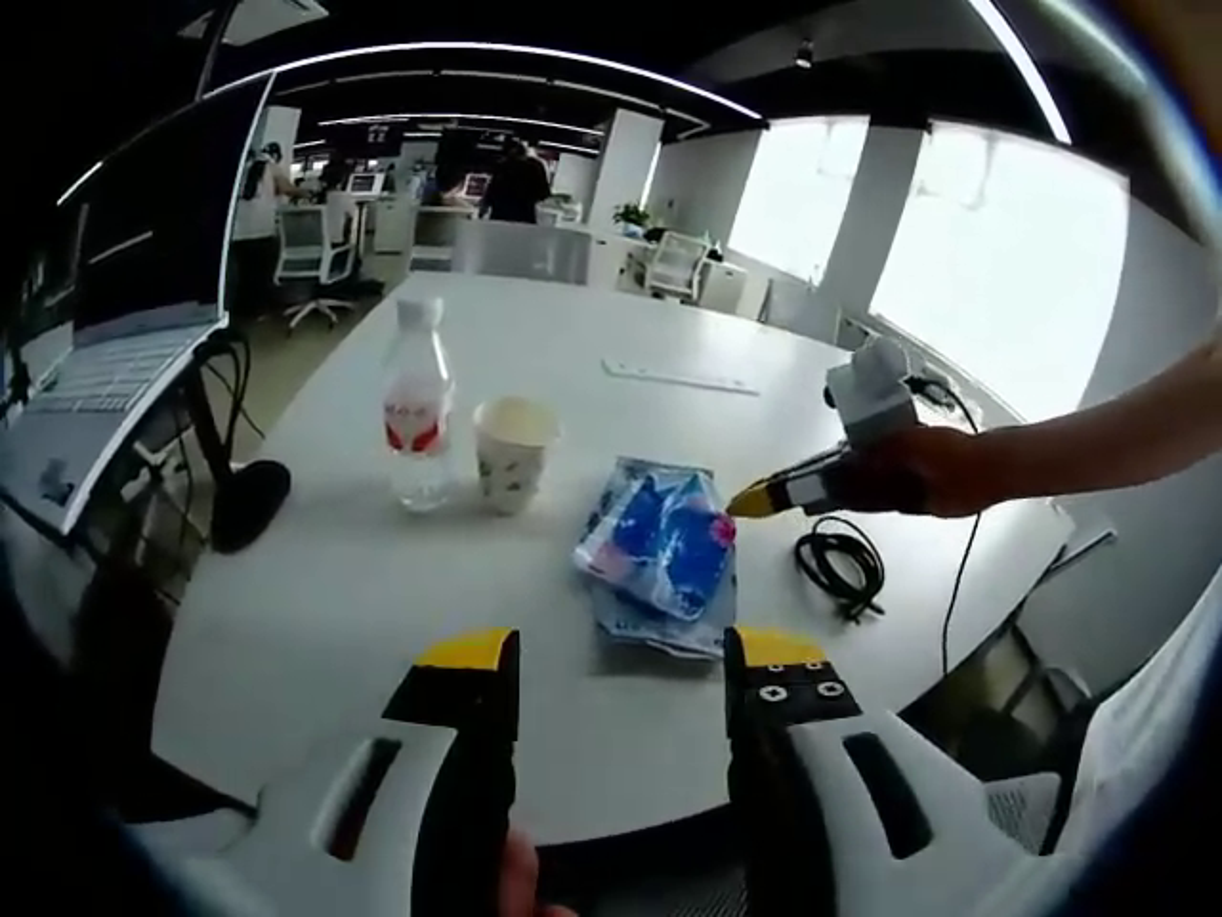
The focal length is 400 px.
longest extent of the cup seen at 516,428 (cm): 9.7
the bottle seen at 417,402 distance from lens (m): 0.252
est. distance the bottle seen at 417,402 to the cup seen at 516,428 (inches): 3.9
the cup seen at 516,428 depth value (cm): 33.7
